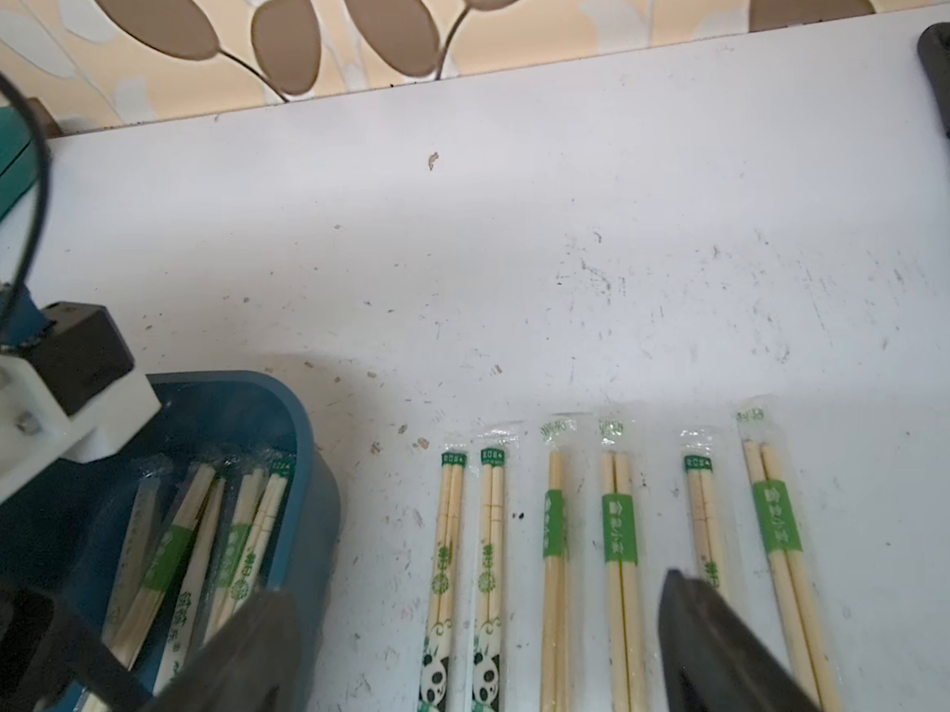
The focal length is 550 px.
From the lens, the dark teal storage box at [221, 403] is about 10 in away.
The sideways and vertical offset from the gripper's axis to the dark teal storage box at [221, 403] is 5 in left and 3 in down.
